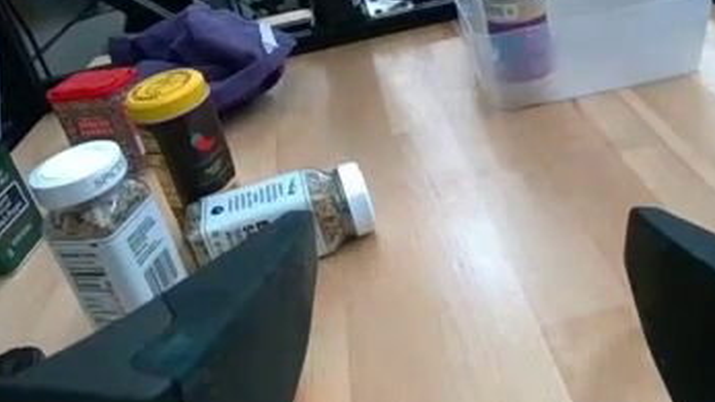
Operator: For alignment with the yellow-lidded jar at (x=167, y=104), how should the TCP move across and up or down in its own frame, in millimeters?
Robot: left: 155 millimeters; down: 74 millimeters
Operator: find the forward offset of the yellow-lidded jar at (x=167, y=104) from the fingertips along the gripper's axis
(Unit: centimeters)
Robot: roughly 27.9 centimeters
